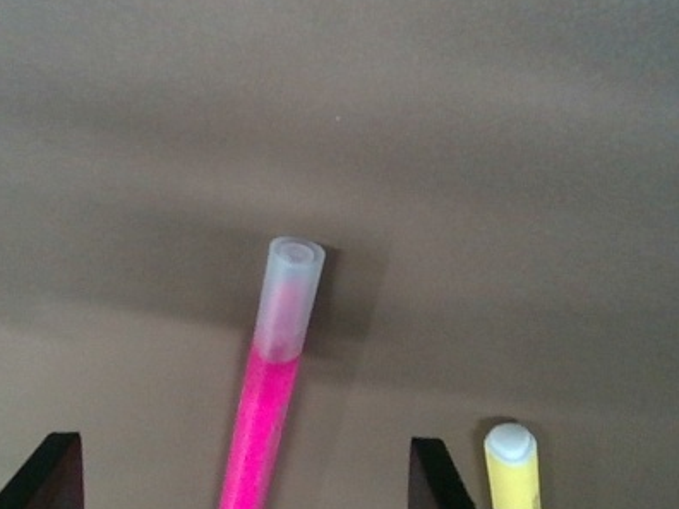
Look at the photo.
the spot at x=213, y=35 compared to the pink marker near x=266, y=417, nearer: spot at x=213, y=35
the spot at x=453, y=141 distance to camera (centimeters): 16.9
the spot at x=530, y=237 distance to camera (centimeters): 18.2
